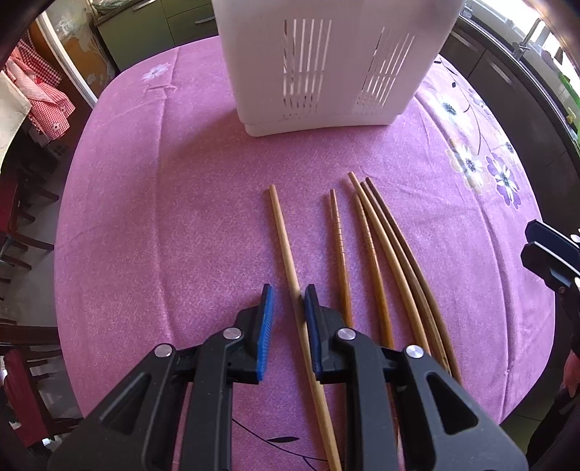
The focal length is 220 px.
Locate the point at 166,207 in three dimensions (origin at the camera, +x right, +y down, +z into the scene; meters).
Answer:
(-0.087, -0.022, 0.143)

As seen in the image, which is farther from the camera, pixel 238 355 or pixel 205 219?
pixel 205 219

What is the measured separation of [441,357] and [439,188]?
0.434 feet

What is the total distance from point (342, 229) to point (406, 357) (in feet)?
0.301

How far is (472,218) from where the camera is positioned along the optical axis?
0.145 metres

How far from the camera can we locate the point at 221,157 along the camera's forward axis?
154 millimetres

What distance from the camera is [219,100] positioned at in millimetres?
172

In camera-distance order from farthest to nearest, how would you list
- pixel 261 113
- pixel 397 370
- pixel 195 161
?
pixel 195 161
pixel 261 113
pixel 397 370

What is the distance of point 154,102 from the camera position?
0.176 m

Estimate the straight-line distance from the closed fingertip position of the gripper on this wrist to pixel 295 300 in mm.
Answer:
7

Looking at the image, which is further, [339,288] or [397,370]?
[339,288]

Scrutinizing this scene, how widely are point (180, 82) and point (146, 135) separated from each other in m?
0.082

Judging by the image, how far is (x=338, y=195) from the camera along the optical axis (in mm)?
147

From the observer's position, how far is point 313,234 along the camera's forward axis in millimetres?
139

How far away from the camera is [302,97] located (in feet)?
0.404

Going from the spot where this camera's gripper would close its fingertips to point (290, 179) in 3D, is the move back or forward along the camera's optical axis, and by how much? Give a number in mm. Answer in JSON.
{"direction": "forward", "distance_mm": 19}

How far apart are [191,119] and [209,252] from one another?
124 millimetres

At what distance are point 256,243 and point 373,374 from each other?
101 mm

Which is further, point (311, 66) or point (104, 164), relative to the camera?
point (104, 164)

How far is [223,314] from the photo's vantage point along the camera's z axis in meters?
0.126

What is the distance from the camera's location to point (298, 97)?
4.84 inches

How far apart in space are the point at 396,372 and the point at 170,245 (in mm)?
146

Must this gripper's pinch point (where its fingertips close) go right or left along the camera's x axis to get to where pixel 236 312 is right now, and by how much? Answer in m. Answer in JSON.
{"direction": "left", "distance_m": 0.031}

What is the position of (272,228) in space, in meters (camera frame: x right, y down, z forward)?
(-0.010, -0.006, 0.140)

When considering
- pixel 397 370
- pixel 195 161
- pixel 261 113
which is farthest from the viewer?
pixel 195 161

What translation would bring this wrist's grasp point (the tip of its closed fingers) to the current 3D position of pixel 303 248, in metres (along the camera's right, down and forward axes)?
(0.010, -0.028, 0.006)

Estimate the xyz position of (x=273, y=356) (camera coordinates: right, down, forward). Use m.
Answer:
(-0.009, 0.071, 0.119)
